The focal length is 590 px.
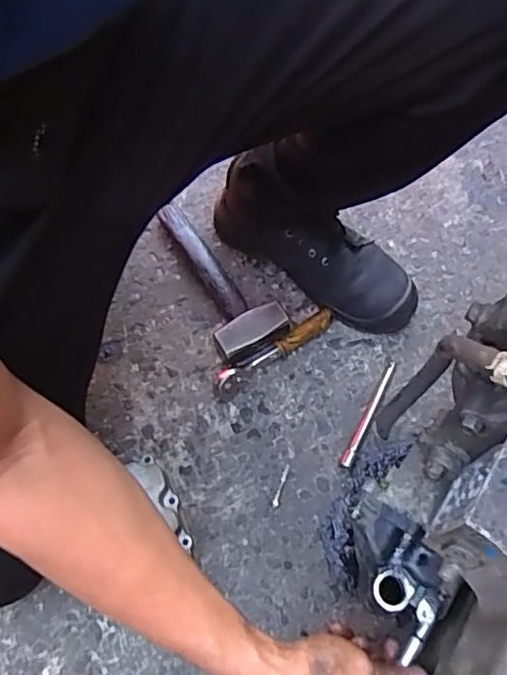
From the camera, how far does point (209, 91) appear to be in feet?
1.458

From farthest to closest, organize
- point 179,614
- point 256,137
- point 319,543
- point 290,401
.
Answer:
1. point 290,401
2. point 319,543
3. point 256,137
4. point 179,614

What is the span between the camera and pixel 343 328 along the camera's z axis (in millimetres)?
746

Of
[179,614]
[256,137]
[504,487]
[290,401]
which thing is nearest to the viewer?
[504,487]

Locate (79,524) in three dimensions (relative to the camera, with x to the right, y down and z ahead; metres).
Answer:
(-0.112, 0.122, 0.383)

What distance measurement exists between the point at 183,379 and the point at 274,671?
370 mm

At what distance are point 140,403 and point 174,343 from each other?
8.7cm

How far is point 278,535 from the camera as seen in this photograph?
63.6 centimetres

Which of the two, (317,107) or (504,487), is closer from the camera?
(504,487)

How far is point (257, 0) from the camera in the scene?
0.416 m

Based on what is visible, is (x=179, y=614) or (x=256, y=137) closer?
(x=179, y=614)

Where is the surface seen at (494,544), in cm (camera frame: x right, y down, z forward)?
(14.4, 12.3, 34.3)

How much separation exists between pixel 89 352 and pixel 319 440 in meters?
0.294

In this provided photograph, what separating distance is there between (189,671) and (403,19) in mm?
594

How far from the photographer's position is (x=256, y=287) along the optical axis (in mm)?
777

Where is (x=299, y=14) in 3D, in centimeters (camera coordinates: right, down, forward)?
(3.2, -22.3, 40.5)

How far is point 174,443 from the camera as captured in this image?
26.85 inches

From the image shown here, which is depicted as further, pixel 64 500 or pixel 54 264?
pixel 54 264

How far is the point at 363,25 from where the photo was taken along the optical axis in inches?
15.34

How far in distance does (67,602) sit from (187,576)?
10.21 inches

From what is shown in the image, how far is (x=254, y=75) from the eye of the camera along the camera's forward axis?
431 millimetres

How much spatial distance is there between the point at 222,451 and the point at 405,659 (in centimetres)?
28.9

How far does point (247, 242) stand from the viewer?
2.515 feet
